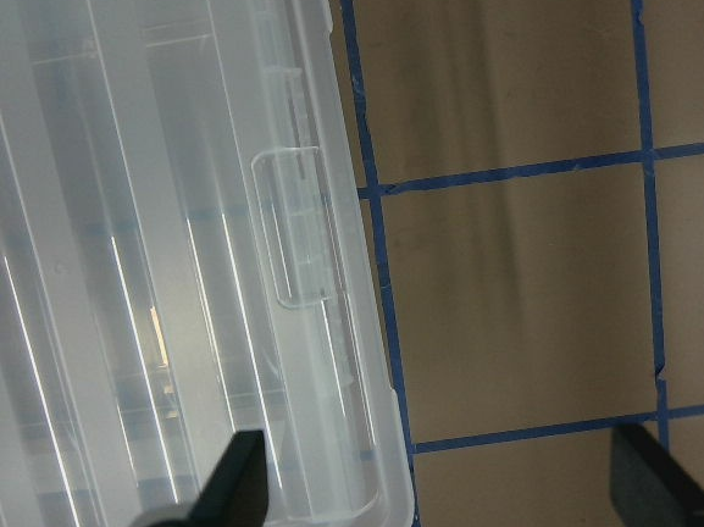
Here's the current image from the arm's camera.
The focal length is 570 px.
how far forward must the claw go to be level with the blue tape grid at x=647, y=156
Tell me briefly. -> 34.1 cm.
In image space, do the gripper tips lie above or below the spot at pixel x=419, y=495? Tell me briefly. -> The gripper tips appear above the spot at pixel x=419, y=495 in the image.
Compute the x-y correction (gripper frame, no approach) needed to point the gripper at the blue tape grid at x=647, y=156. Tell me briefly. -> Shift 20.6 cm right and 8.9 cm up.
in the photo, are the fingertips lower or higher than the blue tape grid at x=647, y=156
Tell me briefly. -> The fingertips are lower in the photo.
